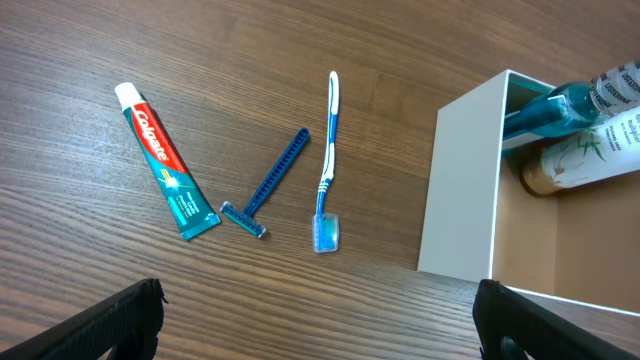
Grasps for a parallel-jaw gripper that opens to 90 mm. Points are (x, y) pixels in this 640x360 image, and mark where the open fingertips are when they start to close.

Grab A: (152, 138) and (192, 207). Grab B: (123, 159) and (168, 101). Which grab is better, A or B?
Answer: B

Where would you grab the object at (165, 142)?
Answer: [[138, 171], [190, 147]]

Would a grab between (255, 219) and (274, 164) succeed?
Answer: No

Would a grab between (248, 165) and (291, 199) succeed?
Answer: Yes

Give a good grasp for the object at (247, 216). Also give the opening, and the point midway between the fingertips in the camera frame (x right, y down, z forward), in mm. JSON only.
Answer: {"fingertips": [[260, 164], [287, 190]], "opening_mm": 37, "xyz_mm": [-45, -3, 313]}

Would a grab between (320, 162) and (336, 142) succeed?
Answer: No

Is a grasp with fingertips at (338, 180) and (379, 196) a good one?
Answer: No

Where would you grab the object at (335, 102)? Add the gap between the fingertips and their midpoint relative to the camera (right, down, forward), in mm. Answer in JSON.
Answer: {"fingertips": [[313, 158], [341, 160]], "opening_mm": 29, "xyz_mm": [8, -22, 330]}

